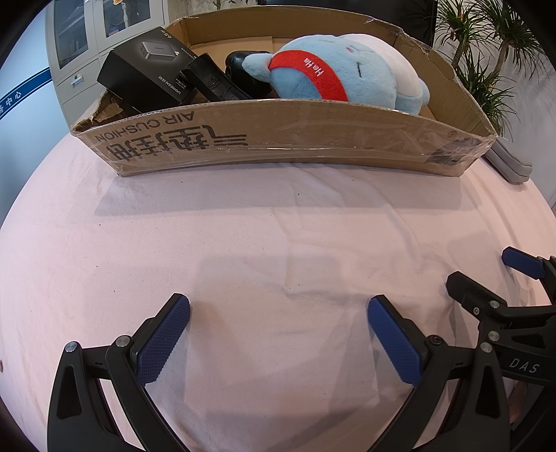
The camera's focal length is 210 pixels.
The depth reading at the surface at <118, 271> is 12.2cm.
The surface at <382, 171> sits 18.6cm from the camera.
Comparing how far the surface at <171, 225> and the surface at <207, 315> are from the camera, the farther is the surface at <171, 225>.
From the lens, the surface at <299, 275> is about 12.5cm away.
